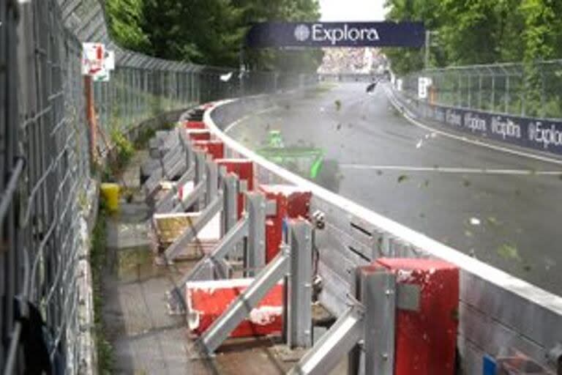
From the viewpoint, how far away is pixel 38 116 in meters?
3.19

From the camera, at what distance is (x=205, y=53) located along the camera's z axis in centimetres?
6025

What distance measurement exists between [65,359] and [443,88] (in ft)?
137

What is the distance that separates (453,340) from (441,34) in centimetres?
6145

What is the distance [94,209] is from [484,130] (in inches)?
959

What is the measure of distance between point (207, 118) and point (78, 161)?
15283 mm

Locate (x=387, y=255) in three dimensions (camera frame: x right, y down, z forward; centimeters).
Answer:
(68, 44, 589)

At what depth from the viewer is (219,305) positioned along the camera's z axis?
23.6 ft

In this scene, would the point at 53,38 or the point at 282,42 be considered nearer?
the point at 53,38

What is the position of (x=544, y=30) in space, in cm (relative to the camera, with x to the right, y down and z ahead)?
(1222, -727, 4269)

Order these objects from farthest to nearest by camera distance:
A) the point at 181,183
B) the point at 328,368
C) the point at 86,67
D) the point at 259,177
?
the point at 86,67 > the point at 181,183 > the point at 259,177 > the point at 328,368

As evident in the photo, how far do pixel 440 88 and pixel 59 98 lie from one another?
41.3 meters

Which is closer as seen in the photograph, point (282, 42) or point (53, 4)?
point (53, 4)

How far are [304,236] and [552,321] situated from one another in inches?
118

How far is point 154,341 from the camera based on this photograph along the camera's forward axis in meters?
7.17

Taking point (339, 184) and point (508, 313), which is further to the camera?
point (339, 184)

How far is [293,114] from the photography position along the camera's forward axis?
53.8 metres

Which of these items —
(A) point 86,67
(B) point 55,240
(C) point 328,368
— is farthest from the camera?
(A) point 86,67

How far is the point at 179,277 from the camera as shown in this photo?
9.42 m

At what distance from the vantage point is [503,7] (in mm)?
52281

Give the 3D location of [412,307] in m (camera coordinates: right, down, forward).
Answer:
(0.69, 0.62, 4.81)

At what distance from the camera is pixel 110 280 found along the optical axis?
365 inches

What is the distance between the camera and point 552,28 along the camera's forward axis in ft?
140
